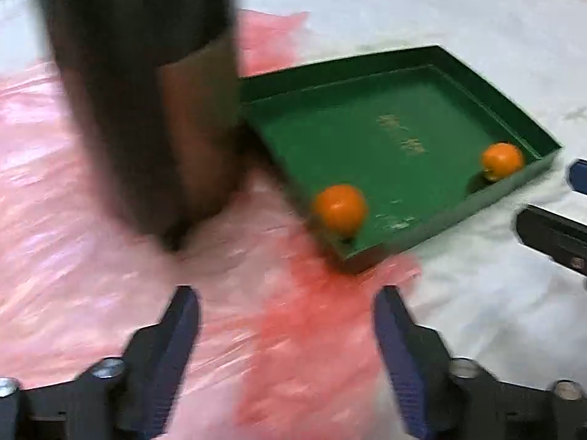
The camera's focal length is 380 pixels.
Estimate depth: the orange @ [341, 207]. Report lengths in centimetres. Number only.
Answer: 25.9
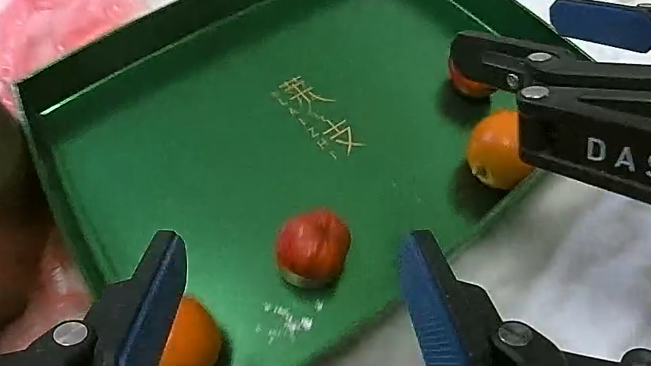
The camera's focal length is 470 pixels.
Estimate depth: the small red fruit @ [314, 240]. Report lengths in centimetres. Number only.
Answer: 18.8
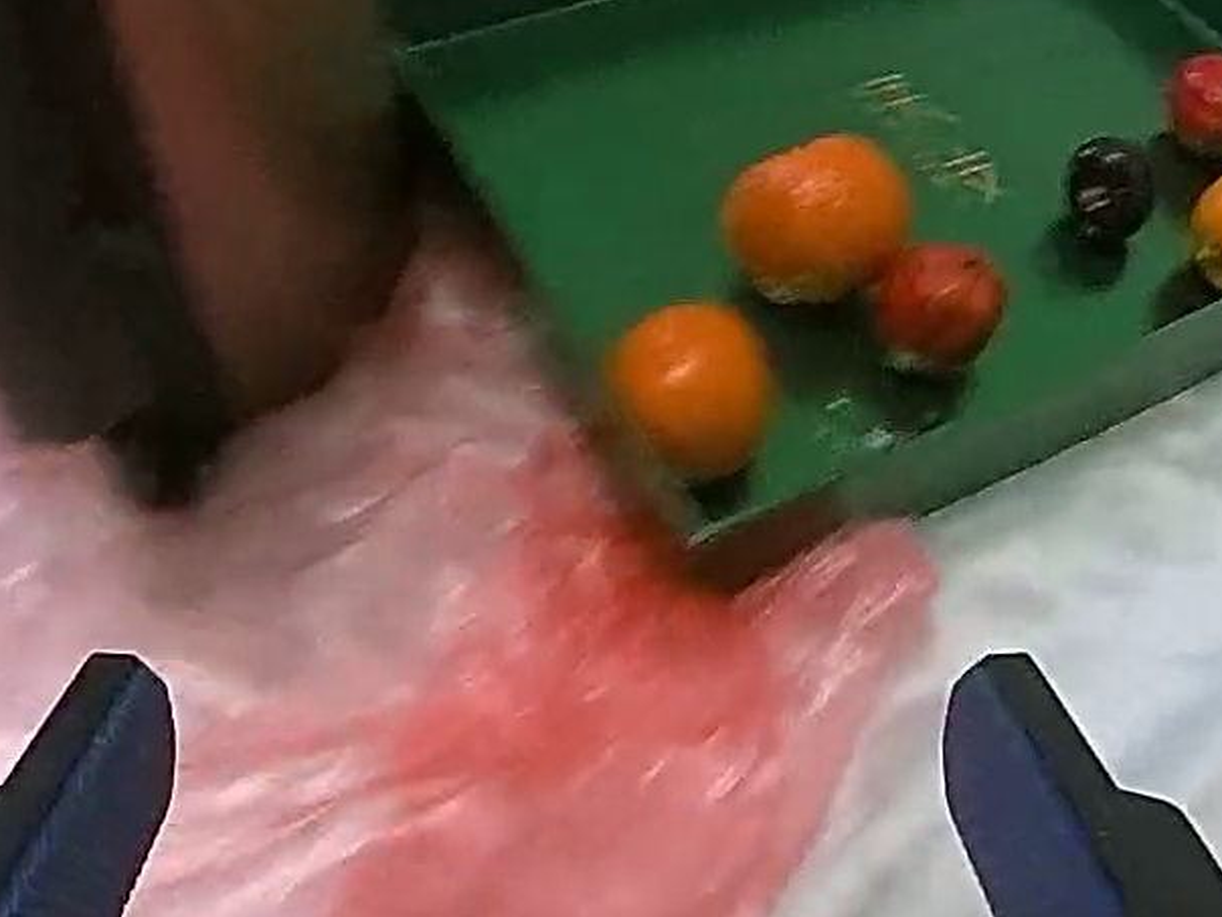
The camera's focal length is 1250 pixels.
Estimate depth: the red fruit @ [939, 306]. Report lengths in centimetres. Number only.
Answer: 28.3
